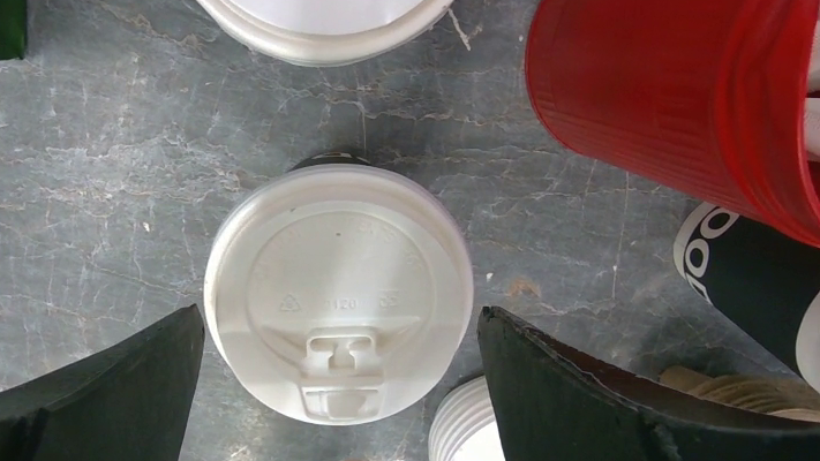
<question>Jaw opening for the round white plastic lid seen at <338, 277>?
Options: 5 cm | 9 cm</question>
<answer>9 cm</answer>
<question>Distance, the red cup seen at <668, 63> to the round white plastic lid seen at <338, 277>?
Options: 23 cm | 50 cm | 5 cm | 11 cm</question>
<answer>11 cm</answer>
